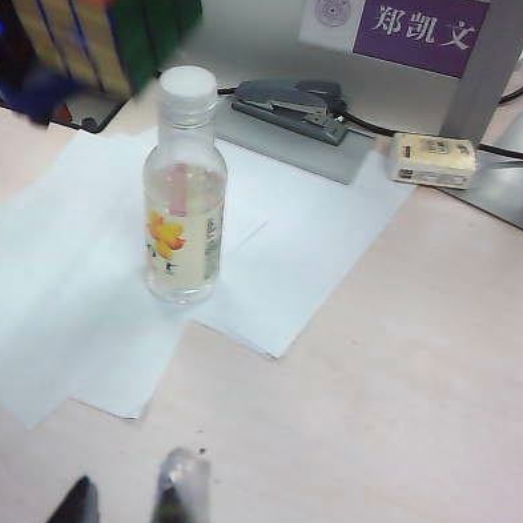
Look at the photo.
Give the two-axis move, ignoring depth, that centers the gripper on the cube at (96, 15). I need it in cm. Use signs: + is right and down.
-2.7, -3.7

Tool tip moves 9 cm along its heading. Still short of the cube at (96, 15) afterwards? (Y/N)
Y.

